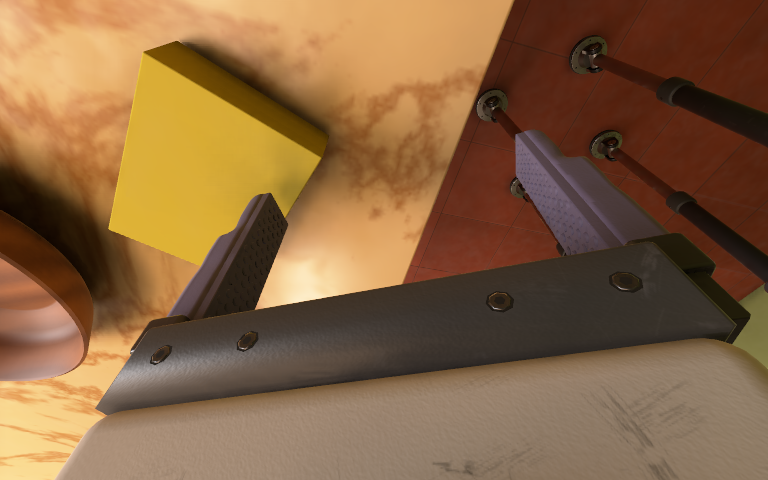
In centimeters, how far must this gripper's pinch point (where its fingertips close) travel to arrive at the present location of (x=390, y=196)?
5.4

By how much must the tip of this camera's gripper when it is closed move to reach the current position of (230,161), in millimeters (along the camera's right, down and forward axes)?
(-78, -12, 9)

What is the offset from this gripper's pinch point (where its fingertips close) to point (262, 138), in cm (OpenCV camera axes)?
(-5.9, -2.1, 0.1)

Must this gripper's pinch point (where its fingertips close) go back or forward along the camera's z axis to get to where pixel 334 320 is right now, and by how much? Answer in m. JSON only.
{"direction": "back", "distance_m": 0.085}

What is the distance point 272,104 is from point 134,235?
11.2 centimetres

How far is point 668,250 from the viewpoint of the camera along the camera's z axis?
0.233 feet

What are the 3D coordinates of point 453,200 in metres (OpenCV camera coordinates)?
(0.266, -0.151, 1.252)

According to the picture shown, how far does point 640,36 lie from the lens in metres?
0.912

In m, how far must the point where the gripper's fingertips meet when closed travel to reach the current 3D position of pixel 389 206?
0.059

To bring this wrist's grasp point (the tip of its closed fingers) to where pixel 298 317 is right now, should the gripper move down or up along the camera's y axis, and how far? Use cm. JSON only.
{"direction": "down", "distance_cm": 4.2}

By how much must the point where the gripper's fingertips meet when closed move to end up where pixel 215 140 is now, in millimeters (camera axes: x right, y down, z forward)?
(-82, -20, 2)

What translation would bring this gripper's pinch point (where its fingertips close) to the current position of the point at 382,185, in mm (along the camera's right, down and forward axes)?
(-4, -7, 49)

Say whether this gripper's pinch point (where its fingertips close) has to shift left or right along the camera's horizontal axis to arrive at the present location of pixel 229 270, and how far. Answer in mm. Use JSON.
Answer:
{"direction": "left", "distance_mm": 57}

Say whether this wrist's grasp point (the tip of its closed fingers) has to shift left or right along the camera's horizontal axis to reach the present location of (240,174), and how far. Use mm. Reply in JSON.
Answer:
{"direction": "left", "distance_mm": 75}

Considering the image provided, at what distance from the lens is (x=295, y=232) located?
0.729ft

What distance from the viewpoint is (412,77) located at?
0.529 ft

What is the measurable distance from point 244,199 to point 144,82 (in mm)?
63

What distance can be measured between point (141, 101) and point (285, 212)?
7.7 cm

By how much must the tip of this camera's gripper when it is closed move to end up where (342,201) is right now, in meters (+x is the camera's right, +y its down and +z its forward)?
(-0.029, 0.002, 0.056)

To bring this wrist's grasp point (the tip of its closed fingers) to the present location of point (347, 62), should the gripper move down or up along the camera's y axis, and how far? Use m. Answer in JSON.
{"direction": "up", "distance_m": 0.059}
